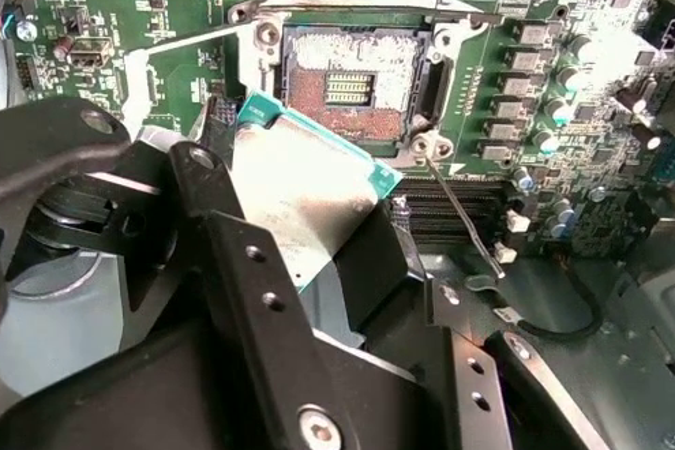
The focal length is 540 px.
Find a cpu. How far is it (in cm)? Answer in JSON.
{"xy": [310, 192], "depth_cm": 14.8}
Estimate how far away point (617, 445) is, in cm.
21.5
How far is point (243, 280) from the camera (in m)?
0.085
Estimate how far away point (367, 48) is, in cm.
21.8
